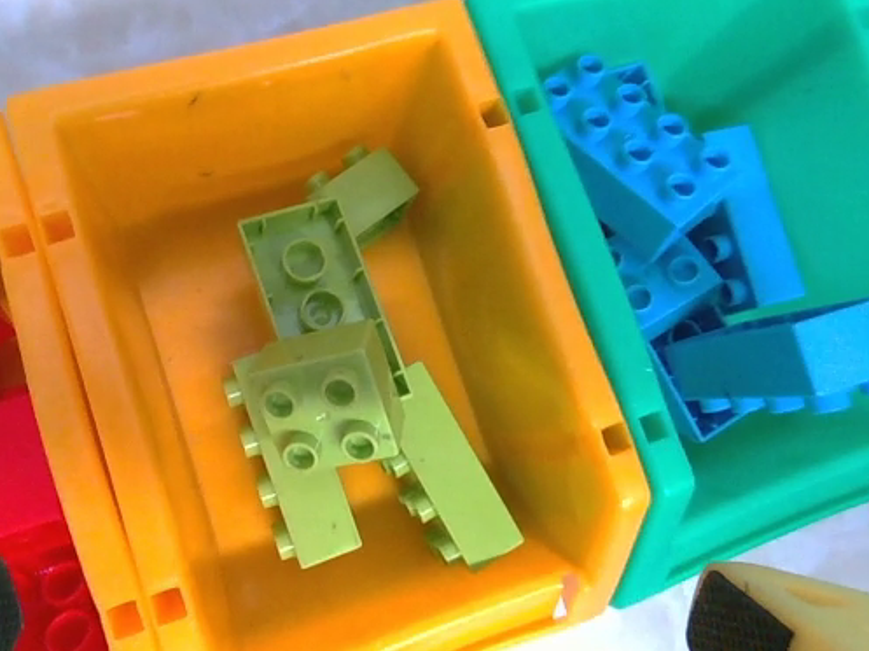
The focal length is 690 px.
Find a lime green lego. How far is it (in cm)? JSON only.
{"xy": [448, 492], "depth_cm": 20.7}
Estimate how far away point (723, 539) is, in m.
0.212
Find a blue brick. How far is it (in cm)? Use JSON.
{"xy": [654, 179], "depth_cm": 20.1}
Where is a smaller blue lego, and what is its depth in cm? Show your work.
Position in the image: (782, 363)
Edge pixels: (785, 316), (802, 407)
Size in the image = √((802 - 785)² + (407 - 316)²) = 93 px
Physical size ≈ 2.5 cm
Distance from the camera = focal length × physical size / size in the image = 690 × 2.5 / 93 = 18.5 cm
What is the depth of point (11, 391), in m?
0.201
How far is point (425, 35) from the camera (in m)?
0.181
